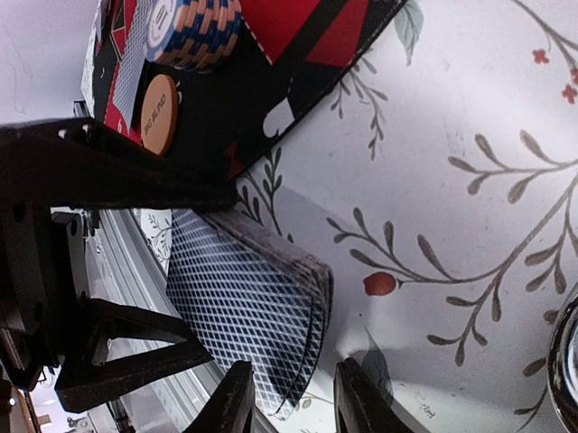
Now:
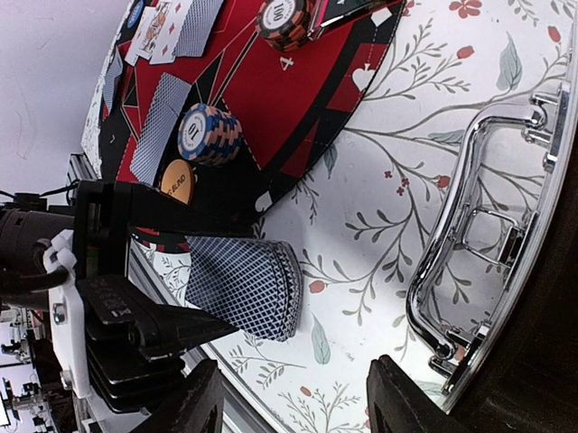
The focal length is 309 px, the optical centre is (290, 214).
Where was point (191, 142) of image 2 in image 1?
[157, 33]
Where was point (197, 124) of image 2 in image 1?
[166, 4]
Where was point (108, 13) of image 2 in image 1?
out of view
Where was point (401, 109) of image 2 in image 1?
out of view
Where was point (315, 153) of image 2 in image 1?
[376, 19]
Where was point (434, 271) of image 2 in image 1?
out of view
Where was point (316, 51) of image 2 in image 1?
out of view
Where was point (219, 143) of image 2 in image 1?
[201, 27]
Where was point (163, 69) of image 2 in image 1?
out of view
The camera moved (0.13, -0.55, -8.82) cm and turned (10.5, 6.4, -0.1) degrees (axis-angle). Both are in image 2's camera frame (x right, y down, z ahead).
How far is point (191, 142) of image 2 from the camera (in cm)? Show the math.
Match in image 1: (157, 33)
Lens distortion: too large to triangulate
Estimated depth ≈ 19.6 cm
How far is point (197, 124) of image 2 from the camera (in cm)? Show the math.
Match in image 1: (166, 4)
Lens distortion: too large to triangulate
Estimated depth ≈ 19.2 cm
